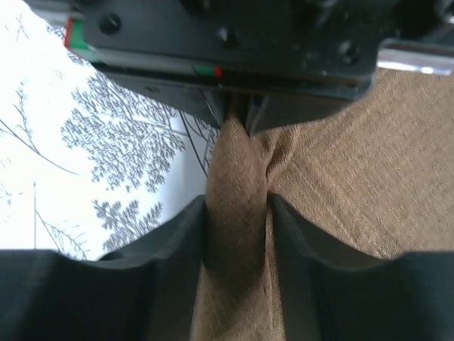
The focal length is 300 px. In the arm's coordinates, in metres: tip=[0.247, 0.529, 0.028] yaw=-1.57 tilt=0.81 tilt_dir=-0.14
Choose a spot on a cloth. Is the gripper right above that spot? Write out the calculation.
Cloth: pixel (237, 228)
Where the gripper would land: (238, 201)
Offset right in the picture ~ -0.003 m
Offset up in the picture ~ -0.008 m
Picture right, in the arm's axes = (cos(yaw), sin(yaw)) = (cos(-1.57), sin(-1.57)) = (0.001, -1.000)
Picture up, in the arm's axes = (-sin(yaw), cos(yaw)) = (1.000, 0.001)
Move = offset right * picture right + offset up * picture up = -0.003 * (0.001, -1.000) + (-0.008) * (1.000, 0.001) = (-0.008, 0.003) m
Target = tip + move = (0.247, 0.529) + (-0.008, 0.003) = (0.239, 0.532) m
Distance to move = sqrt((-0.008)**2 + 0.003**2) = 0.009 m
Lined up (within 0.02 m)? 0.009 < 0.02, so yes
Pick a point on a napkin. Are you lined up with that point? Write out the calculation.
Napkin: pixel (377, 167)
Where the gripper would land: (238, 201)
Offset right in the picture ~ 0.078 m
Offset up in the picture ~ 0.015 m
Picture right, in the arm's axes = (cos(yaw), sin(yaw)) = (cos(-1.57), sin(-1.57)) = (0.001, -1.000)
Picture up, in the arm's axes = (-sin(yaw), cos(yaw)) = (1.000, 0.001)
Move = offset right * picture right + offset up * picture up = 0.078 * (0.001, -1.000) + 0.015 * (1.000, 0.001) = (0.015, -0.078) m
Target = tip + move = (0.247, 0.529) + (0.015, -0.078) = (0.262, 0.451) m
Distance to move = sqrt(0.015**2 + (-0.078)**2) = 0.079 m
Lined up (within 0.02 m)? 0.079 >= 0.02, so no
